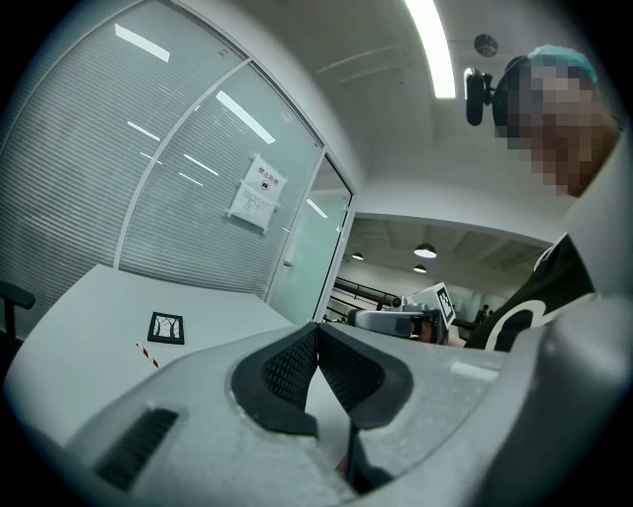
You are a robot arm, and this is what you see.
In the depth comparison of the surface at (310,114) and the surface at (437,233), the closer one is the surface at (310,114).
A string stretched from the surface at (283,298) to the surface at (253,328) would measure 1.0 m.
The surface at (378,274) lies at a distance from the surface at (310,114) of about 5.4 m.
Looking through the camera, the surface at (279,307) is about 1.6 m away.
